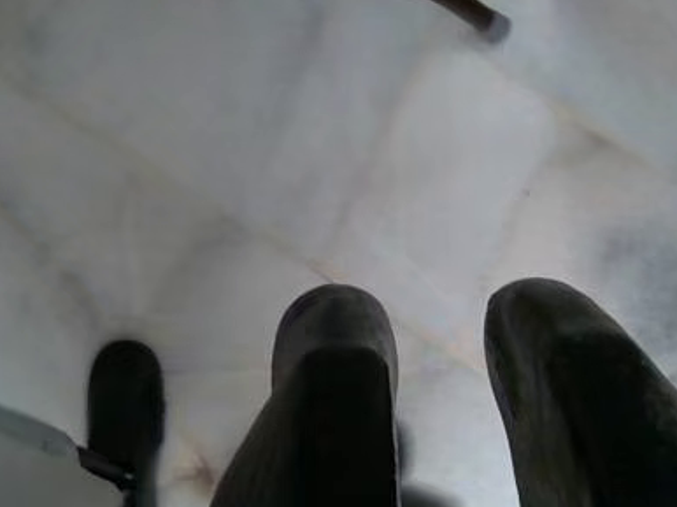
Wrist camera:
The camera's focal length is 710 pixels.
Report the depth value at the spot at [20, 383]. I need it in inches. 26 inches
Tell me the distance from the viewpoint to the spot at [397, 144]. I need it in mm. 686 millimeters
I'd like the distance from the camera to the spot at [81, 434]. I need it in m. 0.65 meters
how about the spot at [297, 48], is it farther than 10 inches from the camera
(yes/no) yes
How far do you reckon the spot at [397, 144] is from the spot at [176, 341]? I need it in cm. 28 centimeters
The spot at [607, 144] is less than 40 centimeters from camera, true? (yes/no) no
